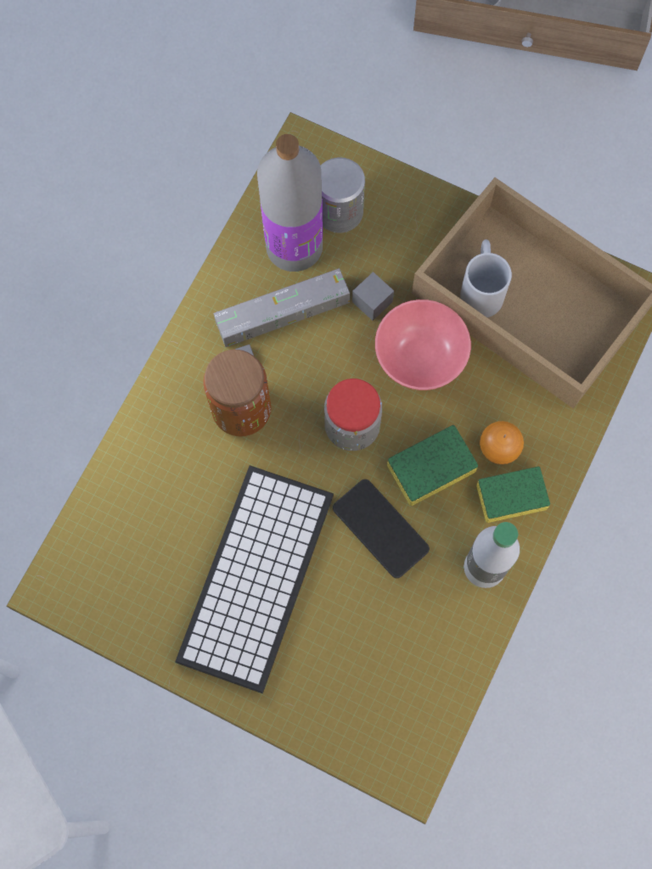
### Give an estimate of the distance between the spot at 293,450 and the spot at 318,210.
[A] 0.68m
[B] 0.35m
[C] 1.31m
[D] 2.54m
[B] 0.35m

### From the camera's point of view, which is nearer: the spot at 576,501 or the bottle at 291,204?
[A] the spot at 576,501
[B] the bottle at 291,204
[B] the bottle at 291,204

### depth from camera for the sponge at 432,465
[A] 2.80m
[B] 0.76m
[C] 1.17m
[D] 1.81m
[D] 1.81m

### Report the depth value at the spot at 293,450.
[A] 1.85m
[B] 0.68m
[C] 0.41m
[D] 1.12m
[A] 1.85m

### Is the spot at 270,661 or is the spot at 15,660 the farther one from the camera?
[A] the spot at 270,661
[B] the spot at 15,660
[B] the spot at 15,660

